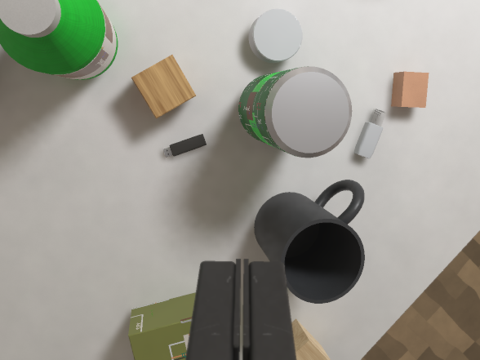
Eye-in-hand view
Does reaching pixel (406,252) mean moving the hand left or right?
Right.

Is the gripper going to be short of the bottle even after moving 90 mm in the direction it points? True or false?
True.

Q: how far are the fingertips from pixel (402,133) in mm?
387 mm.

What distance along the pointing axis separates the jaws from the plug located at (370,134) in mm?
323 mm.

Check: the can located at (297,110) lies to the left of the end effector? True or false?
False.

What forward distance along the gripper's pointing direction separates the fingertips from the cube located at (163,86) in mm?
274 mm.

